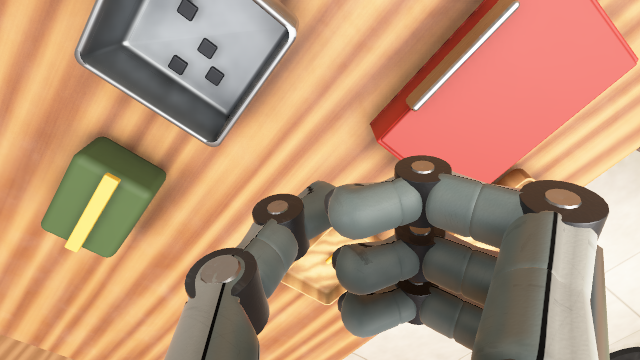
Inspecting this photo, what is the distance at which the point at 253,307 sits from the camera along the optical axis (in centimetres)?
8.4

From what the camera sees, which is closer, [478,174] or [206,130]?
[206,130]

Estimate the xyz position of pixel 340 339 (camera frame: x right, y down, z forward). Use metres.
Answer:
(0.038, 0.294, 0.626)

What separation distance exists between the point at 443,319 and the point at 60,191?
432mm

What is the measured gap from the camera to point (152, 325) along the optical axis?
23.36 inches

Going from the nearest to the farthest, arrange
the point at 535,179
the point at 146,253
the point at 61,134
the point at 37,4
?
1. the point at 37,4
2. the point at 61,134
3. the point at 535,179
4. the point at 146,253

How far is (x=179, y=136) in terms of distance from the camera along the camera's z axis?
412 mm

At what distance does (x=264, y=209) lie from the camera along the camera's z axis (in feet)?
0.35

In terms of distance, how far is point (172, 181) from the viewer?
0.44m

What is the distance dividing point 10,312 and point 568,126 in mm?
885

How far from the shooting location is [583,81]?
0.33 m

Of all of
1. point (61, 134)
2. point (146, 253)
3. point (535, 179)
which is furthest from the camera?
point (146, 253)

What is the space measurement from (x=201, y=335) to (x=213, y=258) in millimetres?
23

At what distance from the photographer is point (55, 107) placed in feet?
1.28

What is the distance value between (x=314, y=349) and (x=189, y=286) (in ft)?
2.07

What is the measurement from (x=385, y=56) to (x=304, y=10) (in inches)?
3.85

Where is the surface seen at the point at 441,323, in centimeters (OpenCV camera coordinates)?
(3.4, 4.0, 9.5)

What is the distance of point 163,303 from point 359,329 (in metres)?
0.57

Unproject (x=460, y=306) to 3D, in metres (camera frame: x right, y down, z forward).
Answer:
(0.039, 0.035, 0.093)

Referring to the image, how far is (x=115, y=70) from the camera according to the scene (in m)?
0.31

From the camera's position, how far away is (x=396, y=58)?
370mm

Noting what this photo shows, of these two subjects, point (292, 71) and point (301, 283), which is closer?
point (292, 71)
